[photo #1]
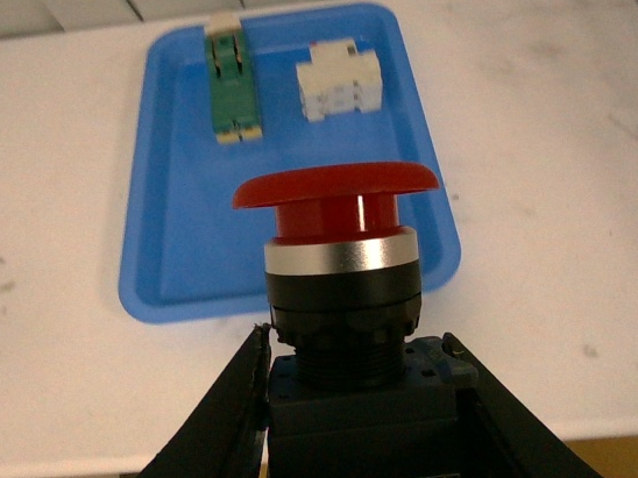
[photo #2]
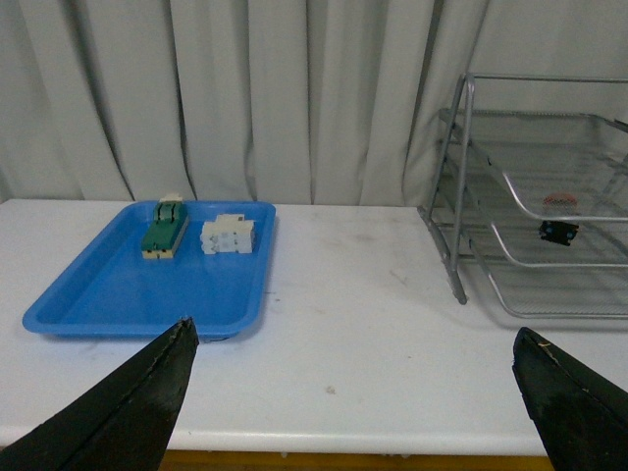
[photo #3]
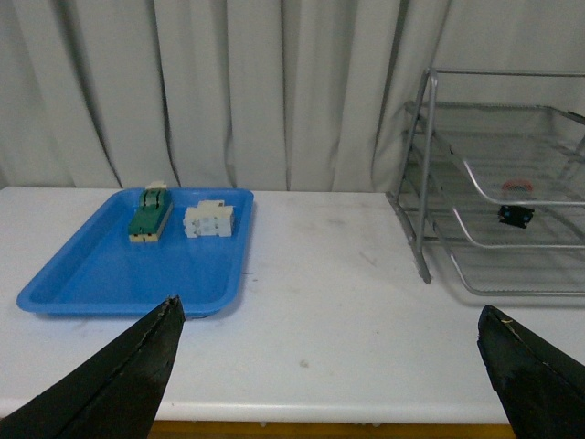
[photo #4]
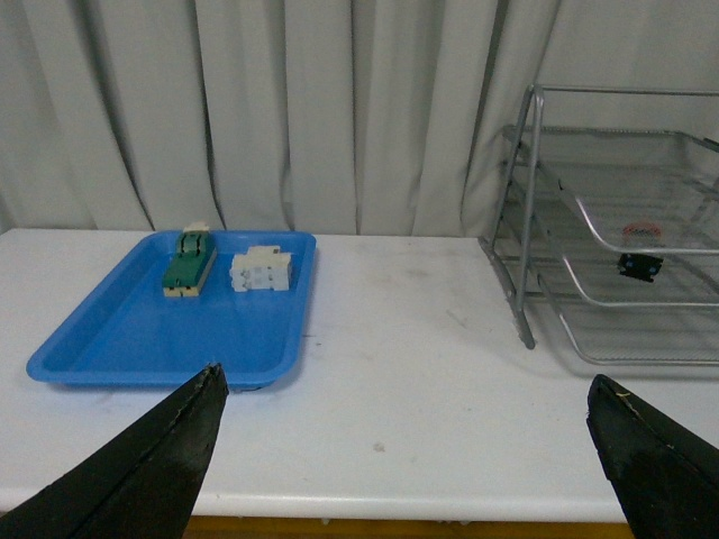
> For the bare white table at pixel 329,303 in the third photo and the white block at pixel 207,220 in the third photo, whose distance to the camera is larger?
The white block.
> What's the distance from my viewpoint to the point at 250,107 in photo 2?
64.9 cm.
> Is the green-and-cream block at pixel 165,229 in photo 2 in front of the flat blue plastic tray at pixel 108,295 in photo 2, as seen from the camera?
No.
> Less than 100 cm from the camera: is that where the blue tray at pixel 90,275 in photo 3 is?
Yes.
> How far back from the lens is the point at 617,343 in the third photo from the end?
46.2 cm.
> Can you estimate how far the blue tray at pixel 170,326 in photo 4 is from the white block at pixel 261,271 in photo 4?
13.1 cm.
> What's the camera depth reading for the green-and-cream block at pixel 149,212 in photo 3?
61.7 cm.
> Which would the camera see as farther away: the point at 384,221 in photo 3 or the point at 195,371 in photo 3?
The point at 384,221 in photo 3.
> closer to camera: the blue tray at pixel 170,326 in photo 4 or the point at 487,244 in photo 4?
The blue tray at pixel 170,326 in photo 4.
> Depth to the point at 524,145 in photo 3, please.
67.1 cm.
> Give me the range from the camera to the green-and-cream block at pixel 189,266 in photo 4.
60.8 cm.
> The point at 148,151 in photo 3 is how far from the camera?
70.7 cm.
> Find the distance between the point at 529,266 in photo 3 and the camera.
55.5 cm.
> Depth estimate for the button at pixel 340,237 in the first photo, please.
8.0 cm.
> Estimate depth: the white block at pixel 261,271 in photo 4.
59.6 cm.
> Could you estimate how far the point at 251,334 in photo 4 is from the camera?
53.5 cm.
